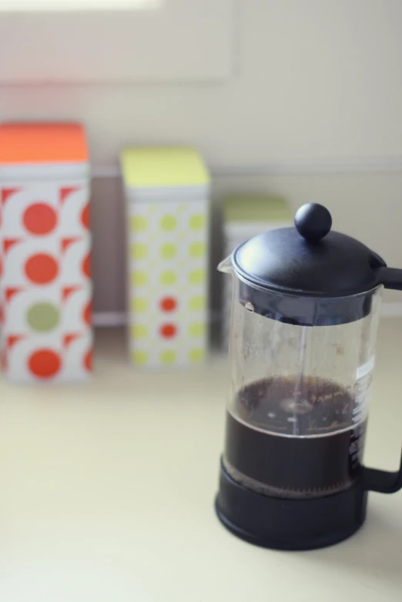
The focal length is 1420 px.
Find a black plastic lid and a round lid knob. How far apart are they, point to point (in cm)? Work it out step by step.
Black plastic lid: at (309, 258), depth ≈ 93.4 cm
Round lid knob: at (313, 221), depth ≈ 93.4 cm
Offset in the image plane ≈ 2.5 cm
Depth offset = 93.4 − 93.4 = 0.0 cm
Distance = √(offset in the image plane² + depth offset²) = √(2.5² + 0.0²) = 2.5 cm
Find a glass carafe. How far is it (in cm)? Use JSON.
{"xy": [297, 400], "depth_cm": 99.1}
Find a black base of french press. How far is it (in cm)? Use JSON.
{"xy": [289, 516], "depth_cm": 98.7}
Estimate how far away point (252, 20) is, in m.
1.302
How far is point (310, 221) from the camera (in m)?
0.935
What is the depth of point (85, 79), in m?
1.297
